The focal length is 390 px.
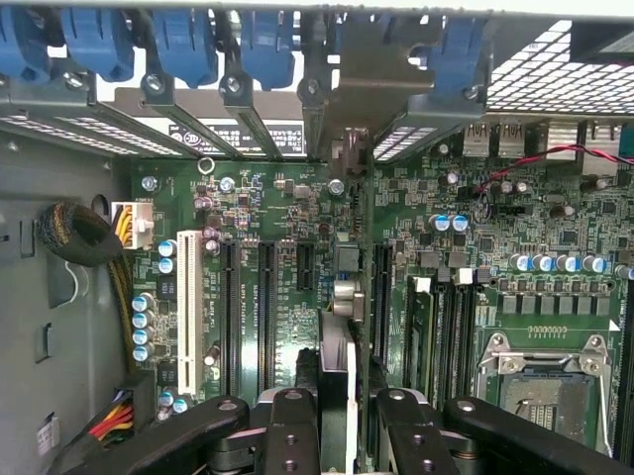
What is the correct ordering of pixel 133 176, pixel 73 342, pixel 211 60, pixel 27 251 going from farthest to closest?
1. pixel 133 176
2. pixel 73 342
3. pixel 27 251
4. pixel 211 60

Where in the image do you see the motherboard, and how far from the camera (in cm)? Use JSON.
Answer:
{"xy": [258, 198], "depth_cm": 21.1}

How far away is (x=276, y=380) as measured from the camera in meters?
0.22

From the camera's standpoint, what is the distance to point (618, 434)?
22.2cm

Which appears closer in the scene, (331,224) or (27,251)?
(27,251)

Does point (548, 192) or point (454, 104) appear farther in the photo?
point (548, 192)

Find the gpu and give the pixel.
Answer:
(340, 365)

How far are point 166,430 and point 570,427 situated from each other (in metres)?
0.23

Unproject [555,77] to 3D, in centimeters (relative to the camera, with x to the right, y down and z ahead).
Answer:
(8.0, -5.5, 12.9)

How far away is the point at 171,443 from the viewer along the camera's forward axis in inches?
3.31

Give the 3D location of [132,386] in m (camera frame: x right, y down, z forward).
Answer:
(-0.094, 0.074, 0.197)

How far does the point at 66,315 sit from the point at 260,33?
0.15 m

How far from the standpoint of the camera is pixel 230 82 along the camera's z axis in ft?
0.32

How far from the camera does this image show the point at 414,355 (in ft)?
0.70

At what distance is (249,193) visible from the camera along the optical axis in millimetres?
211

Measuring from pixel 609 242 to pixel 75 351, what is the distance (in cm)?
28.0

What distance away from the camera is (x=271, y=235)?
0.696 feet

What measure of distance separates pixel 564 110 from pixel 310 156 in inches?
4.59

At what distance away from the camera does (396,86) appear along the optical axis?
0.10 m
